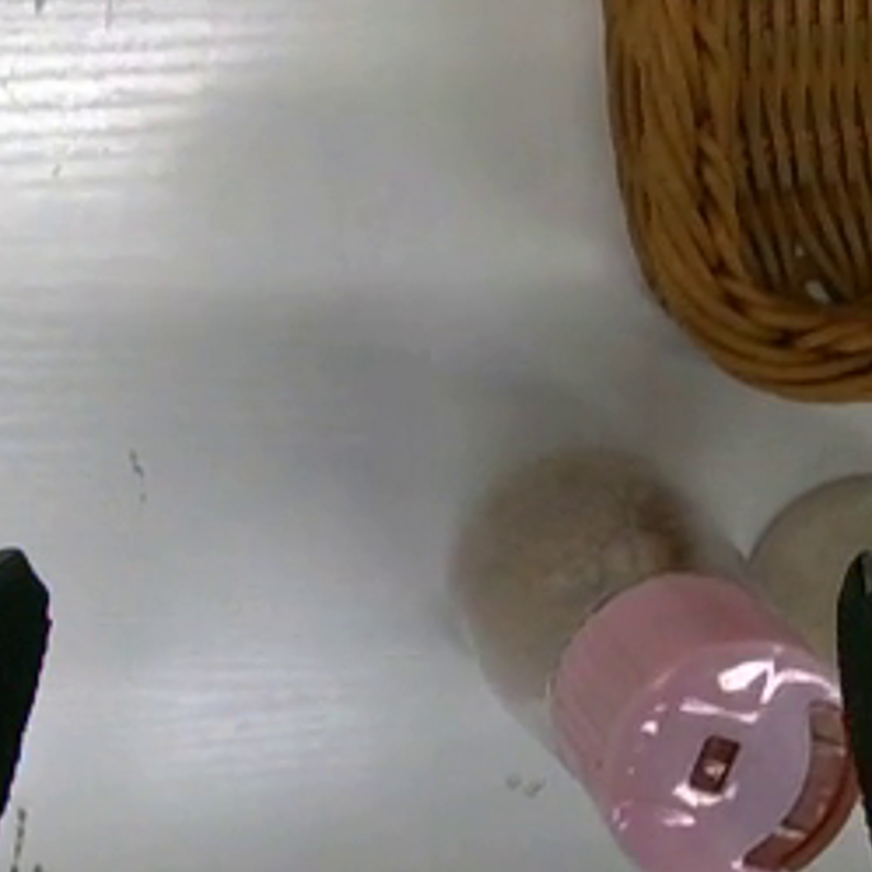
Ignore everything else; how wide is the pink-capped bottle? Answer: approximately 4.5 cm
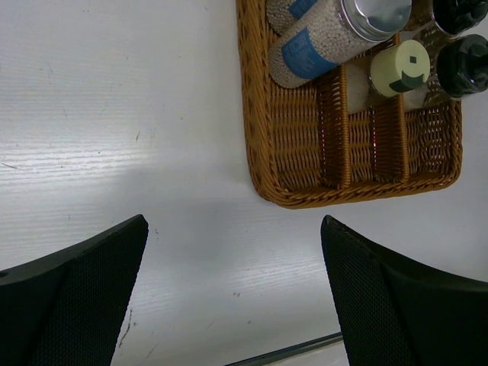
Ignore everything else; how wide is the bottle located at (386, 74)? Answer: approximately 4.6 cm
